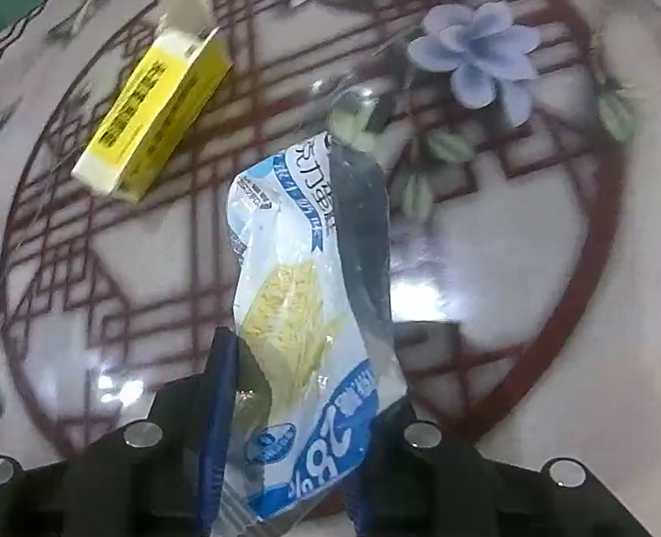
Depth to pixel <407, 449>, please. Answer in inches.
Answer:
3.2 in
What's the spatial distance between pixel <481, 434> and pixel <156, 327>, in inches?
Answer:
6.7 in
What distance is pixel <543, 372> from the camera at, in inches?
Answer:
6.8 in
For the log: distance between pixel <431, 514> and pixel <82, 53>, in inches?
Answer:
19.7 in
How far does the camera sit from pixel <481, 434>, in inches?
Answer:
6.9 in
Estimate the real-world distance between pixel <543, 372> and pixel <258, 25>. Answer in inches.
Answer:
11.2 in
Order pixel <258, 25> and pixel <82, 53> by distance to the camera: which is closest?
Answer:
pixel <258, 25>
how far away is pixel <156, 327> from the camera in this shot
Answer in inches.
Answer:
9.7 in
